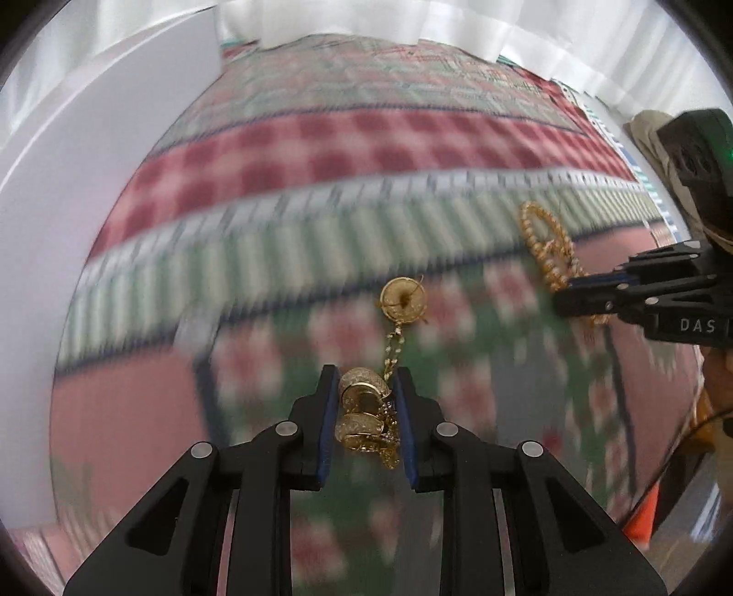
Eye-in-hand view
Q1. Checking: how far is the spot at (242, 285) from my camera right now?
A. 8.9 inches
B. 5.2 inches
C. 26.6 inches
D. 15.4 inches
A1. B

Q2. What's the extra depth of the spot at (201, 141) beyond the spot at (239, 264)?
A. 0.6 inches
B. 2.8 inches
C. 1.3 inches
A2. C

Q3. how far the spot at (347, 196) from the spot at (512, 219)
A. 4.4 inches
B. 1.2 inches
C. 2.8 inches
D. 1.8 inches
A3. A

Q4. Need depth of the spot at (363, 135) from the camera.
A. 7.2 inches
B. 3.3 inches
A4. A

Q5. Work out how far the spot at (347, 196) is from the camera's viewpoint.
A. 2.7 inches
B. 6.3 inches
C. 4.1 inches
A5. B

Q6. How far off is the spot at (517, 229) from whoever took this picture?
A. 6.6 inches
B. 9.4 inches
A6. A

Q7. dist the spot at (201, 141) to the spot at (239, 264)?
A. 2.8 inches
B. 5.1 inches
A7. B

